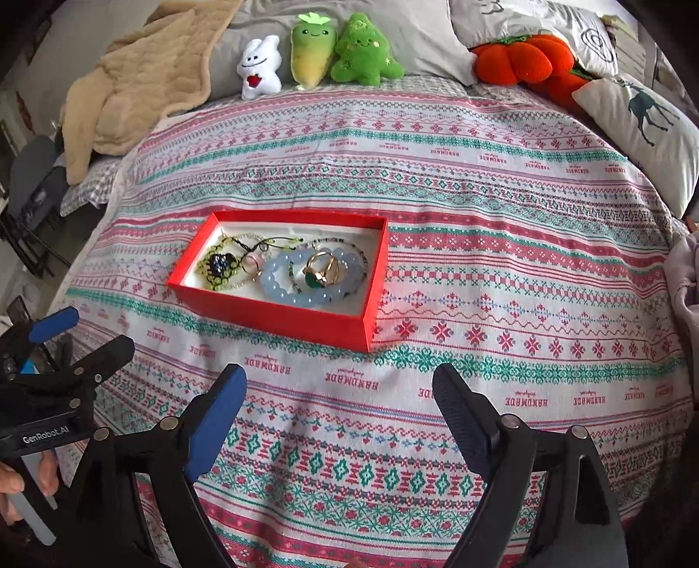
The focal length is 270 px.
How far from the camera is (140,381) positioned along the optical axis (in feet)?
0.702

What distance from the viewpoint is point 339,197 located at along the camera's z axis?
28.7 cm

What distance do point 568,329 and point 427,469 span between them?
17.7cm

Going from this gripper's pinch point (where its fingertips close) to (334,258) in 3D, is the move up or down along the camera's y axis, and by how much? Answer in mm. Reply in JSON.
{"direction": "up", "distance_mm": 63}

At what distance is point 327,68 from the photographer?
48.9cm

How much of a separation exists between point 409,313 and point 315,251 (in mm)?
91

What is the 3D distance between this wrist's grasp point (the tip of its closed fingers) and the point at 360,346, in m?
0.070

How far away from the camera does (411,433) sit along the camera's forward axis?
6.68 inches

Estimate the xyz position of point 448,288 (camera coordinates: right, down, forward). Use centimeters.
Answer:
(9.3, -0.6, 22.3)

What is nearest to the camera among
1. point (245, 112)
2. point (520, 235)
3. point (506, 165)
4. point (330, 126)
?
point (520, 235)

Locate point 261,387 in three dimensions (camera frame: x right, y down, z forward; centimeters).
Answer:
(-6.7, 7.6, 20.5)

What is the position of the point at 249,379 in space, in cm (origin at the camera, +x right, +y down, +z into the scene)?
(-7.8, 7.1, 20.9)

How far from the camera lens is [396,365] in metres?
0.194

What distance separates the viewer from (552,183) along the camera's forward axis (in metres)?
0.260

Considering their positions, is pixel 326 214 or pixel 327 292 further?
pixel 326 214

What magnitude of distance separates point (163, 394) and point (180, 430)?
19.3 centimetres

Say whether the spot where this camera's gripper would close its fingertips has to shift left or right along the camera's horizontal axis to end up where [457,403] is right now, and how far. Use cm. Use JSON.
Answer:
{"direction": "right", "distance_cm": 4.0}

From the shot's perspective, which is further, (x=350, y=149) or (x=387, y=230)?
(x=350, y=149)

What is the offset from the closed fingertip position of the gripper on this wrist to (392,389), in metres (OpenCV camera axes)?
(0.036, 0.032, 0.055)

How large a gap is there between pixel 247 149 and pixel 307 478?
18.47 inches

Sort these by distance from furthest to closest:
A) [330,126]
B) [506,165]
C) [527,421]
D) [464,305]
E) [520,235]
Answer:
[330,126], [506,165], [520,235], [464,305], [527,421]

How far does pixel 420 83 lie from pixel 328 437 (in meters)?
0.716

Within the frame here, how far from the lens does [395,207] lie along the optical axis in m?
0.272

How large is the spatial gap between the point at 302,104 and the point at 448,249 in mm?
375

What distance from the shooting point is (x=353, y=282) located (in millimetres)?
194

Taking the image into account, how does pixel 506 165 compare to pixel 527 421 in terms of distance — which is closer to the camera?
pixel 527 421

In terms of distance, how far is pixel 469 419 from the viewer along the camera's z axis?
0.074m
